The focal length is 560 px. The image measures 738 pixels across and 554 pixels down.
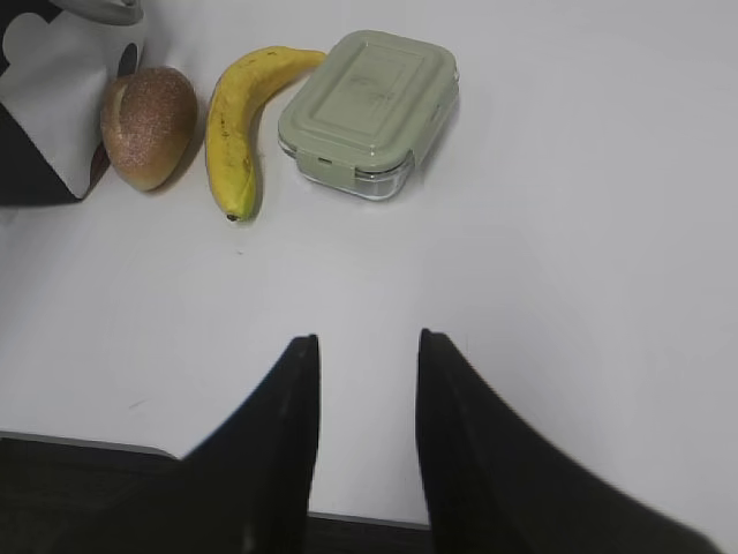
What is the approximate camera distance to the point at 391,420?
0.336 metres

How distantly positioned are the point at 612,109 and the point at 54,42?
17.15 inches

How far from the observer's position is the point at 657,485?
30.7 centimetres

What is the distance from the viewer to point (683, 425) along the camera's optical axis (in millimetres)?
323

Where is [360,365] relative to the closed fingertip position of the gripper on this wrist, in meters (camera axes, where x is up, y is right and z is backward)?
(-0.044, -0.006, -0.236)

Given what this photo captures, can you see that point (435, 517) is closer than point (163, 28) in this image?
Yes

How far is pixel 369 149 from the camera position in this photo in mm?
382

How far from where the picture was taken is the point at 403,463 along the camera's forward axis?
322 mm

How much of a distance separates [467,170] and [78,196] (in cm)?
30.7

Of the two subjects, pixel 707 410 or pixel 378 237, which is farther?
pixel 378 237

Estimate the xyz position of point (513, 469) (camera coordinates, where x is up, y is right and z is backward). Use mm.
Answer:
(-27, 18, -72)

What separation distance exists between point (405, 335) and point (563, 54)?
312 mm

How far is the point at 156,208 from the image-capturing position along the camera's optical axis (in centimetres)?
44.4

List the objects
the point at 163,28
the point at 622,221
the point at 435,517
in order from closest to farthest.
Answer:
the point at 435,517
the point at 622,221
the point at 163,28

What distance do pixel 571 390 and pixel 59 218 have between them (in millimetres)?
392

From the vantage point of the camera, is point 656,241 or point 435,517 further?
point 656,241

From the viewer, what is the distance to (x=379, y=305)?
0.381 m

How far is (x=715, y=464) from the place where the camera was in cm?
31.0

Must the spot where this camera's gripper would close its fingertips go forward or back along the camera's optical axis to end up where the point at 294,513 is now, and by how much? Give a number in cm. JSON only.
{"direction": "back", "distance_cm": 3.2}

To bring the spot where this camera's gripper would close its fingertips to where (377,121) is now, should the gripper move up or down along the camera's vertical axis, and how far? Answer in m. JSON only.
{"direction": "up", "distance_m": 0.119}

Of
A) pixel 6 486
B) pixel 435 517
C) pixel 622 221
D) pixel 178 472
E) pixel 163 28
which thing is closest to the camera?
pixel 178 472

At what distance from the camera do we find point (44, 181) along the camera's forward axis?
439 mm

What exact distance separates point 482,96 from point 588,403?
0.274 metres

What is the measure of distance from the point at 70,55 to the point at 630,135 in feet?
1.434

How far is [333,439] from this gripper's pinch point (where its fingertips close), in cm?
22.8

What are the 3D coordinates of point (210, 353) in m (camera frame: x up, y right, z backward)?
(-0.064, -0.105, -0.369)

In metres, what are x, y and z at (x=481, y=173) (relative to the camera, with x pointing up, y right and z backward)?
(0.064, 0.085, -0.440)
